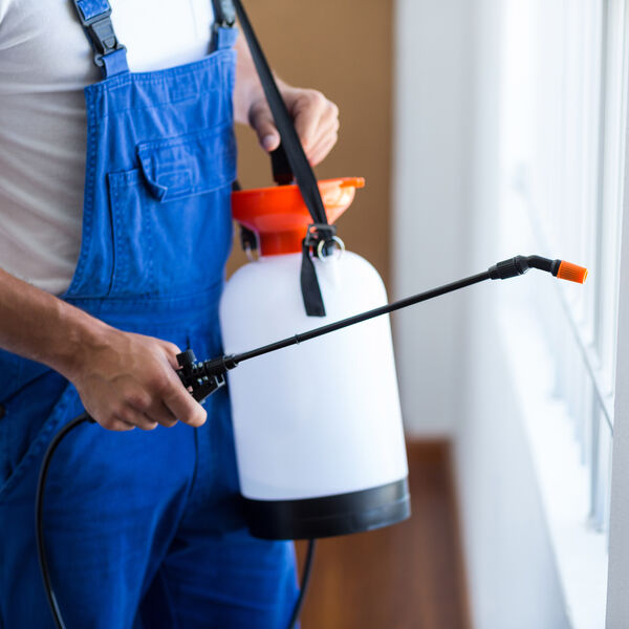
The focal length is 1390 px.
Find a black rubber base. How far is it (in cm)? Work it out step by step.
Position in the image: (328, 514)
Opposite edges: (246, 522), (410, 503)
Size in the image = sqrt((410 - 246)^2 + (522 - 503)^2) = 165 px
Physical size ≈ 19.5 cm
Distance from the camera = focal length * physical size / size in the image = 1390 * 19.5 / 165 = 164.3 cm
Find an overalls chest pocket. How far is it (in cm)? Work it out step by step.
Position in the image: (174, 215)
Opposite edges: (143, 295), (205, 129)
Size in the image = sqrt((205 - 143)^2 + (295 - 129)^2) = 177 px
Physical size ≈ 21.3 cm
Distance from the camera = focal length * physical size / size in the image = 1390 * 21.3 / 177 = 167.3 cm
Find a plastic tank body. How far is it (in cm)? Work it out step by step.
Position in the image: (315, 400)
Opposite edges: (294, 254), (333, 533)
Size in the image = sqrt((333 - 294)^2 + (533 - 254)^2) = 282 px
Physical size ≈ 33.3 cm
Distance from the camera = focal length * physical size / size in the image = 1390 * 33.3 / 282 = 164.1 cm
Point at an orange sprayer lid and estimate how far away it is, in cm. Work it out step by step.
Position in the image: (288, 212)
Opposite edges: (239, 222), (364, 185)
Size in the image = sqrt((364 - 239)^2 + (222 - 185)^2) = 130 px
Physical size ≈ 15.8 cm
Distance from the camera = focal length * physical size / size in the image = 1390 * 15.8 / 130 = 168.9 cm
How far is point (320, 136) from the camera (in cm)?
180.8
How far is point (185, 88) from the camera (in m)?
1.662
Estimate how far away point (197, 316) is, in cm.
174.6
